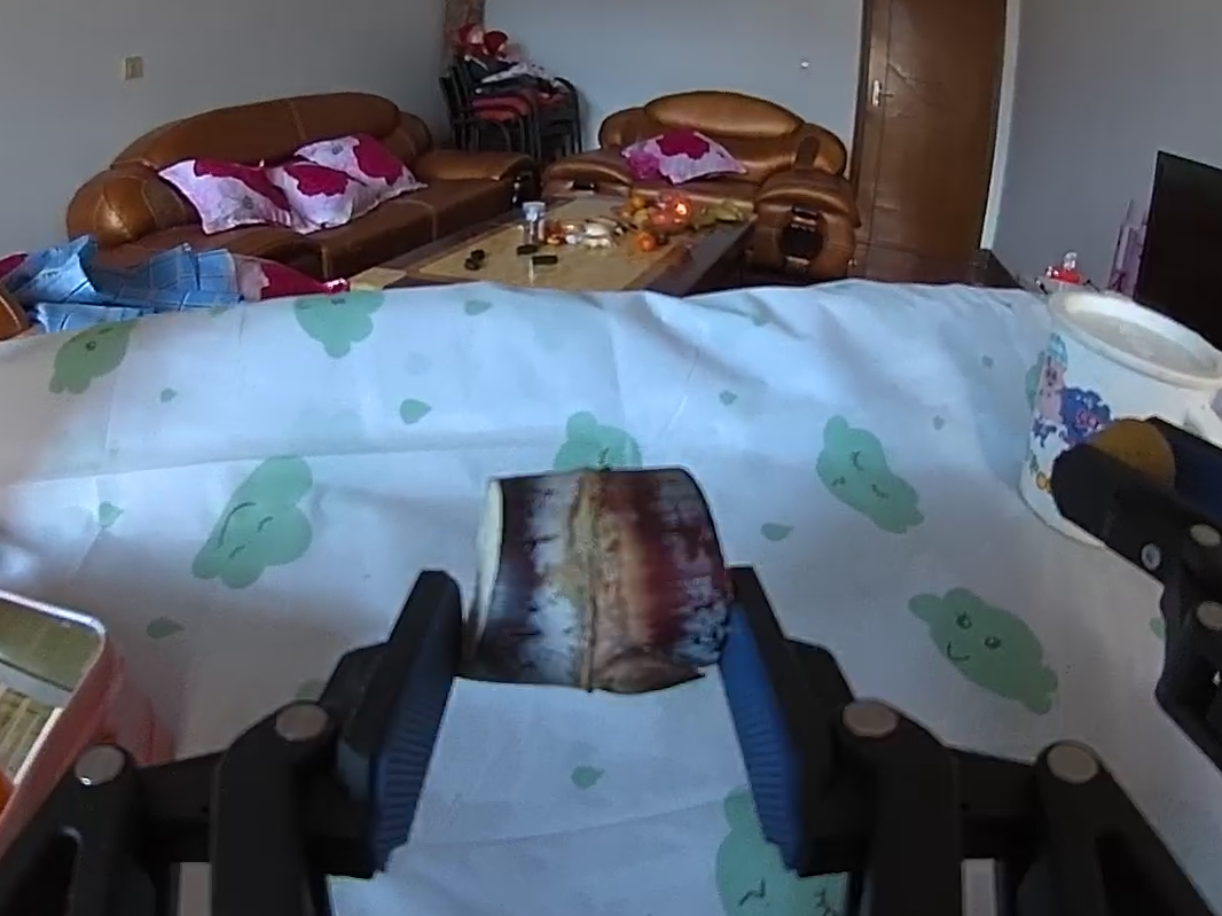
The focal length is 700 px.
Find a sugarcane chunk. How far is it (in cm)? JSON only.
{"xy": [602, 579], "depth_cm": 10.1}
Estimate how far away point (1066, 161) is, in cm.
259.7
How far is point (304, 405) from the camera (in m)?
0.29
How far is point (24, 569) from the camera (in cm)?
22.0
